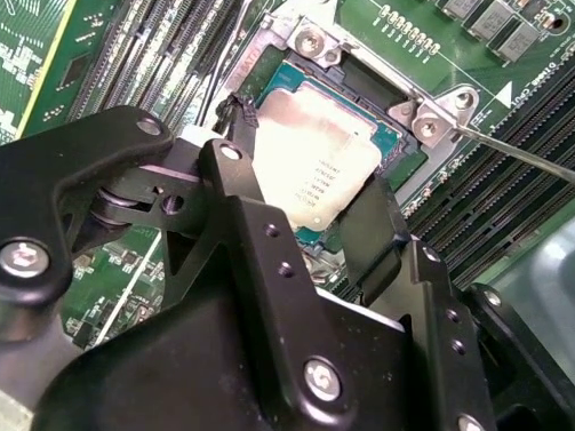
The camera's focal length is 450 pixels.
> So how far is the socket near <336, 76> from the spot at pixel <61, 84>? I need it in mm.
83 mm
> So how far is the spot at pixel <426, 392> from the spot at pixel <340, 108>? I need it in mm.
91 mm
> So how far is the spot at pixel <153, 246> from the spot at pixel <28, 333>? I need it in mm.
124 mm
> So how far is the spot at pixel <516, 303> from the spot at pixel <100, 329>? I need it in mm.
180 mm
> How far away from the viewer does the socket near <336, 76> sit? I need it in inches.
5.6 in
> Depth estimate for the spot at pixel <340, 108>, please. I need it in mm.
142 mm
